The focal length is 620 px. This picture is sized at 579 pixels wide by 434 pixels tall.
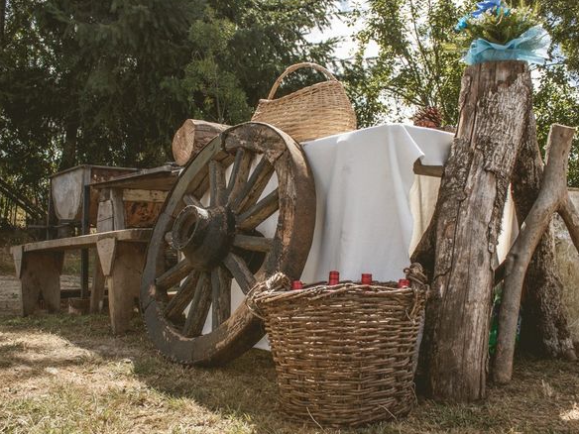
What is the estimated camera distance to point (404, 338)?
6.76 feet

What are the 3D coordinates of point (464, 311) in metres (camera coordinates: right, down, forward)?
(0.64, 0.35, 2.29)

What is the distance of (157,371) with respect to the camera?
8.91 ft

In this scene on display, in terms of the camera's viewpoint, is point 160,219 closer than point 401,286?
No

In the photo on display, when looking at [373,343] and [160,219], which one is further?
[160,219]

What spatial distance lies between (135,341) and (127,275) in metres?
0.43

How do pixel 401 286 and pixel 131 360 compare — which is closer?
pixel 401 286

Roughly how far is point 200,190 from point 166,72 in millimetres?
6238

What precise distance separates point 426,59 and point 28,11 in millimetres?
7380

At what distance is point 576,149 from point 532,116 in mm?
10109

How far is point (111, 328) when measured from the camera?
12.9 feet

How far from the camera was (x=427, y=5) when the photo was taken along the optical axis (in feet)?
39.8

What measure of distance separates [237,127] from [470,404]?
5.52ft

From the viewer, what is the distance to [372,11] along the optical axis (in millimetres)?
12031

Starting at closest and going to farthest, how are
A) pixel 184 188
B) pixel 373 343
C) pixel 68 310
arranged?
pixel 373 343 → pixel 184 188 → pixel 68 310

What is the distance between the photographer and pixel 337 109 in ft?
10.2

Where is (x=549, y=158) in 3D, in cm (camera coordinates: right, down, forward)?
(122, -28, 293)

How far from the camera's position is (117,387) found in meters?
2.45

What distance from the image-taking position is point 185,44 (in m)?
8.99

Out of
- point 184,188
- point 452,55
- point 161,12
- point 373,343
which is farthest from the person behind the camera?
point 452,55

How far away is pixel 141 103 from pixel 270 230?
6936 millimetres

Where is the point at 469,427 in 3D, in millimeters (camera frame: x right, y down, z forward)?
(568, 665, 1966)

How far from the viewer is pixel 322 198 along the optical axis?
2.76 meters
